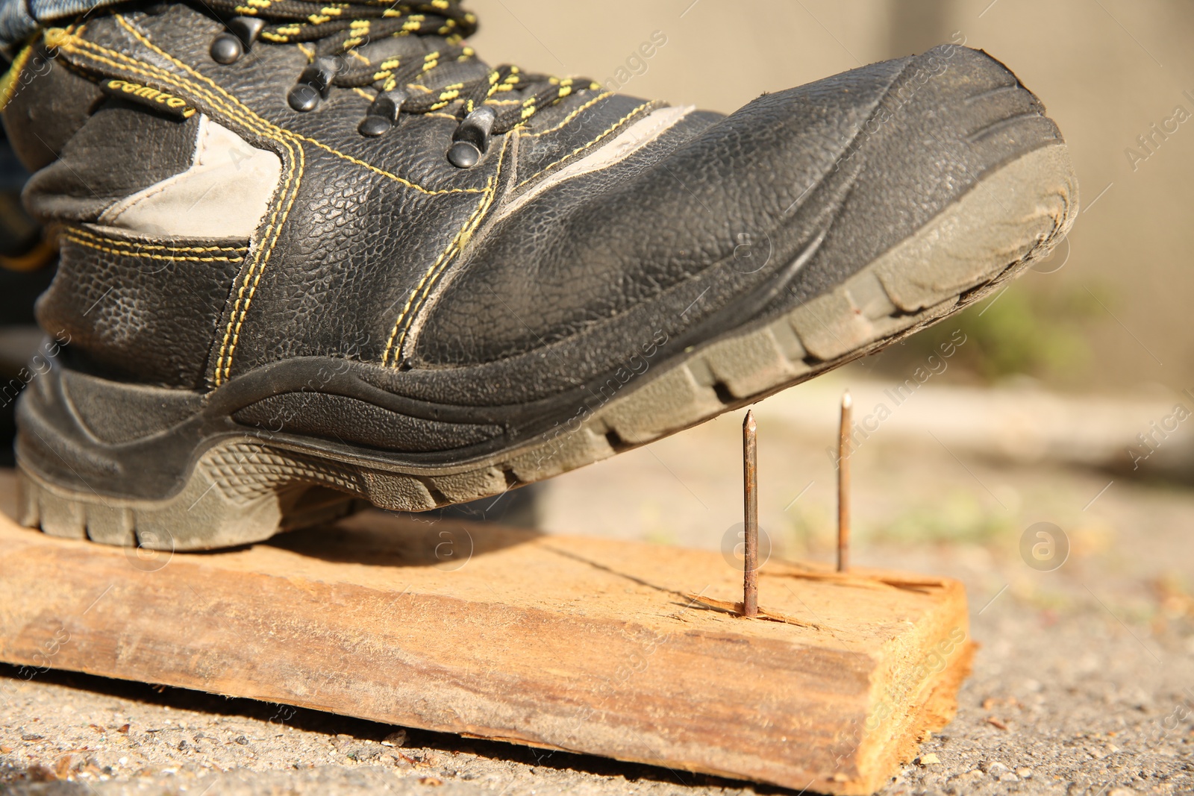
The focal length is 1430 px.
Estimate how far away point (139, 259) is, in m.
0.433
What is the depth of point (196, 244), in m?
0.423
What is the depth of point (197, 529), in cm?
44.9
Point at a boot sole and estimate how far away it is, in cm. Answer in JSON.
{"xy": [634, 417], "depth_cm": 37.8}
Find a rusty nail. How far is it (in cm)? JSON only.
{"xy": [750, 517], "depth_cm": 41.0}
